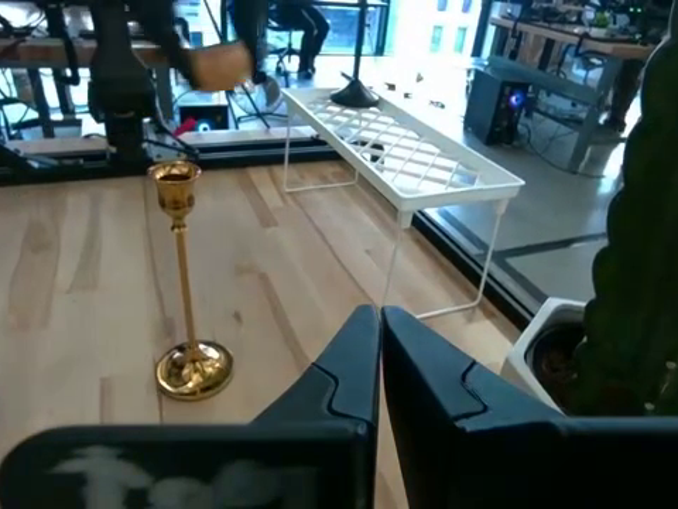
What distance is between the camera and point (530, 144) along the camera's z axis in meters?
3.498

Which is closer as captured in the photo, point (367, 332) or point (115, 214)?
point (367, 332)

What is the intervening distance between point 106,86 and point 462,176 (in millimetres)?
503

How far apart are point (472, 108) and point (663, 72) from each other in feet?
12.039

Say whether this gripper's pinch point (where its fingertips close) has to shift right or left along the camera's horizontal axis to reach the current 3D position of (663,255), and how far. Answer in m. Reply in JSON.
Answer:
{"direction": "right", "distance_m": 0.133}

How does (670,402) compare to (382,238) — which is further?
(382,238)

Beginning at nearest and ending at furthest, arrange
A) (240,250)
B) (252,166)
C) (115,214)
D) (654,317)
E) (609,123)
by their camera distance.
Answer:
1. (654,317)
2. (240,250)
3. (115,214)
4. (252,166)
5. (609,123)

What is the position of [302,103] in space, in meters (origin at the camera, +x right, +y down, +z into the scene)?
(-0.049, -0.204, 0.621)

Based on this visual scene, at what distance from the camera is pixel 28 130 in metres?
2.698

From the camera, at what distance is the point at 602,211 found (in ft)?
8.890

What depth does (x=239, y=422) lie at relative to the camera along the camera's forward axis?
0.368m

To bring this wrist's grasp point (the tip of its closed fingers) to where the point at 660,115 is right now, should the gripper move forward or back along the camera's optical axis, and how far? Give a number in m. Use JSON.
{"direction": "forward", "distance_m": 0.077}

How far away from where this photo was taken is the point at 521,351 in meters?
0.259

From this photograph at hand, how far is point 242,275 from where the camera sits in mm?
531

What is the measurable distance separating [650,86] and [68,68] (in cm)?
174.7

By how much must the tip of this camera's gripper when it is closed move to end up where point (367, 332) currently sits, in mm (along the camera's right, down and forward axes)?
(-7, -3, -22)

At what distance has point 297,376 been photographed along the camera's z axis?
1.352 feet

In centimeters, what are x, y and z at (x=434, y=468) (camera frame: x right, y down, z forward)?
(1.4, 3.3, 6.9)

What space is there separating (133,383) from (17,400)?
0.086 metres

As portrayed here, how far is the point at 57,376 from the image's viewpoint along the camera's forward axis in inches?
15.35

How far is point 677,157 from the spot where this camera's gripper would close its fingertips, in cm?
16.1

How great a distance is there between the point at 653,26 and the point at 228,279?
348.5 cm

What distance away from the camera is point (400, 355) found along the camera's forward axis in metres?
0.085

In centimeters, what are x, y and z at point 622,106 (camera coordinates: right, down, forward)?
(202.5, -105.5, 321.5)

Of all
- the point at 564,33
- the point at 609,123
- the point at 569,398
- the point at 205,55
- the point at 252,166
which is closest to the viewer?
the point at 569,398

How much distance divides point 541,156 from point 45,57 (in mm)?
3159

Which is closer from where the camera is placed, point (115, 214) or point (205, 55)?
point (205, 55)
